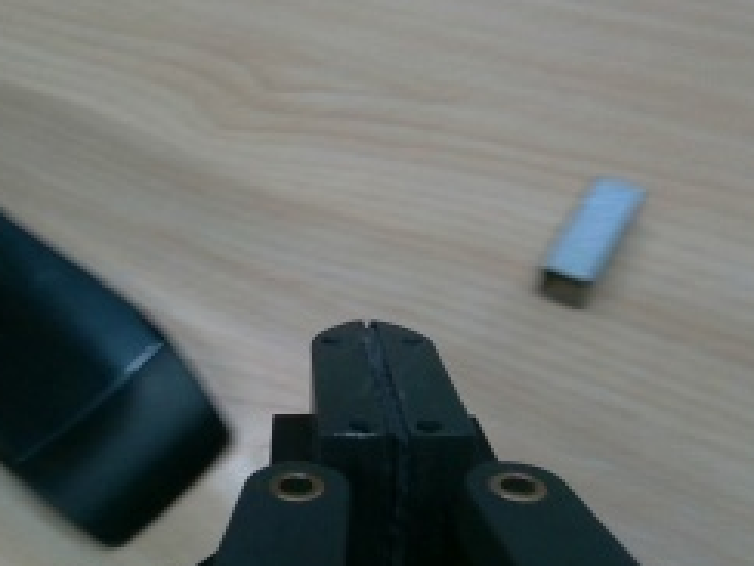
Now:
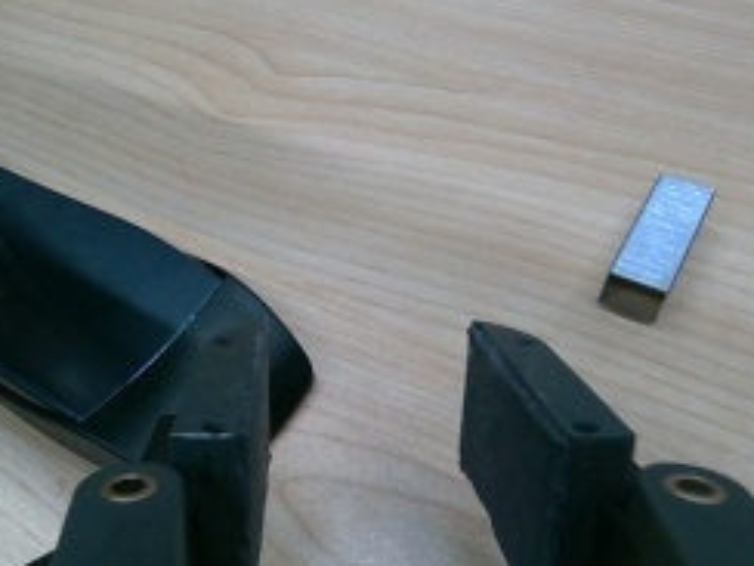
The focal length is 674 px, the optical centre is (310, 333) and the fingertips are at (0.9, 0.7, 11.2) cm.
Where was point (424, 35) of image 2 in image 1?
[403, 49]
